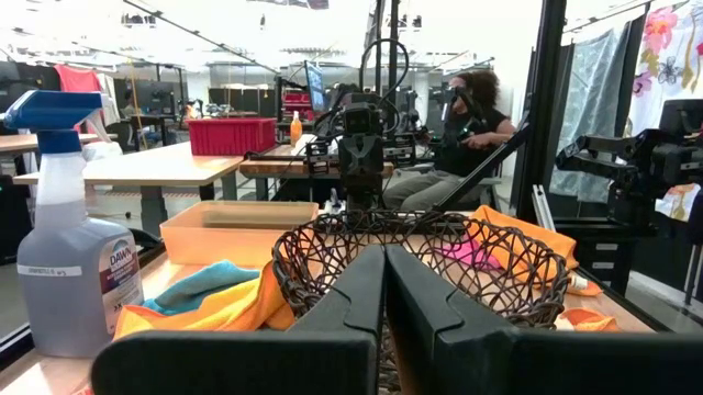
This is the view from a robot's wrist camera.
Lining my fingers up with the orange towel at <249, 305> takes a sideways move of 12.5 centimetres to the left.
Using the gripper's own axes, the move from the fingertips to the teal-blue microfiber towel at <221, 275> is 17.9 centimetres to the left, 18.8 centimetres down and 29.2 centimetres forward.
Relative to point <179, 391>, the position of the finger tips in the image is higher.
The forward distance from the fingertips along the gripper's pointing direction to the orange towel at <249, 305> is 23.0 centimetres.
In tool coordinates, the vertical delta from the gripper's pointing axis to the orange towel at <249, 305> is 18.6 centimetres down.
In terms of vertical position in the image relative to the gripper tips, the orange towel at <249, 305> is further down.
